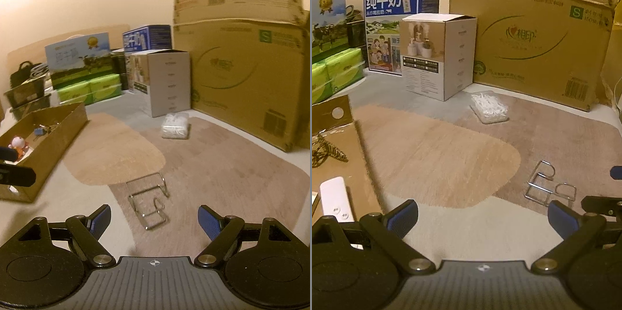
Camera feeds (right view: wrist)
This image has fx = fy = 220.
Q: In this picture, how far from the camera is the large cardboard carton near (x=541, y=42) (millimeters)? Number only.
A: 424
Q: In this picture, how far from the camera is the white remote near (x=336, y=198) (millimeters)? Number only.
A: 236
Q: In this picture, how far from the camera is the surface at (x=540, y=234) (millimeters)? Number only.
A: 240
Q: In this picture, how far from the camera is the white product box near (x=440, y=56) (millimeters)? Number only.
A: 408
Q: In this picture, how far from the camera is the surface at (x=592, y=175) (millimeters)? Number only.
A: 315
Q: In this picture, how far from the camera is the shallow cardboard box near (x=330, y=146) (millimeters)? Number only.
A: 314
